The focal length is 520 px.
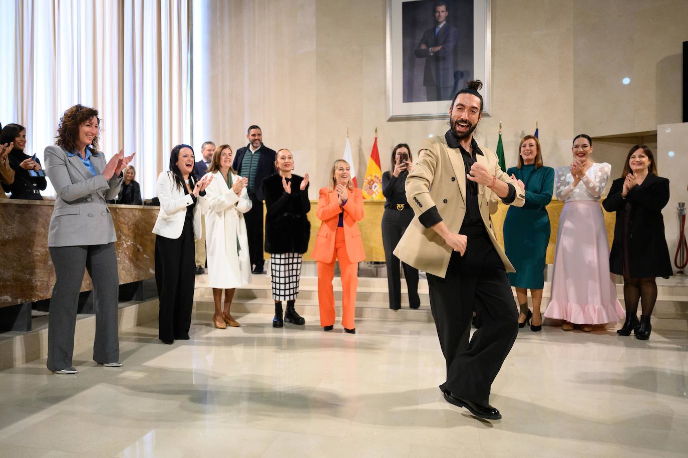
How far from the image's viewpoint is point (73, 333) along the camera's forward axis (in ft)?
11.8

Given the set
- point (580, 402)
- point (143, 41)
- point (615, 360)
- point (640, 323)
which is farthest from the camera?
point (143, 41)

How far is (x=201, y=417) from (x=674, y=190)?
23.4 feet

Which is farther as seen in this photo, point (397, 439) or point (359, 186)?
point (359, 186)

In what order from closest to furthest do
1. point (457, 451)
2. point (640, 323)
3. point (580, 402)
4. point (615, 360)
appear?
1. point (457, 451)
2. point (580, 402)
3. point (615, 360)
4. point (640, 323)

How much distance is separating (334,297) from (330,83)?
473 cm

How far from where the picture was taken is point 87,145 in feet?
12.1

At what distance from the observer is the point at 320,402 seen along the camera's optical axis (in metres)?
2.98

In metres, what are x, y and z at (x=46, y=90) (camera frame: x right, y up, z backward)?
(-3.67, 1.71, -6.43)

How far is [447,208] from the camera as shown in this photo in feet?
8.54

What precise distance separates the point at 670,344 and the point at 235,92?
7.67m

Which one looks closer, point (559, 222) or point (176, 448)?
point (176, 448)

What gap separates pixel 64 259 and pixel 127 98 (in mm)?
5049

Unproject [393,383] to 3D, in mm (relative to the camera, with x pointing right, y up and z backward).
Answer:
(319, -986, -3338)

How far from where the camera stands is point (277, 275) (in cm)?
511

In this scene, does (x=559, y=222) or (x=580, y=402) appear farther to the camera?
(x=559, y=222)

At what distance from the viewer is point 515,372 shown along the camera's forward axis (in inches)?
141

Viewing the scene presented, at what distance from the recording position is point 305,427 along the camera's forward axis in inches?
103

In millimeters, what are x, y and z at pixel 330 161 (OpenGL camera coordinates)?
(-240, 1173, -9078)

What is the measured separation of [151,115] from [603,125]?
7195mm

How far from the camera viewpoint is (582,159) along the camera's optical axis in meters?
4.65

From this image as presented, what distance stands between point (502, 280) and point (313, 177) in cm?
670

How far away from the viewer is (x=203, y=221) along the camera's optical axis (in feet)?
24.1
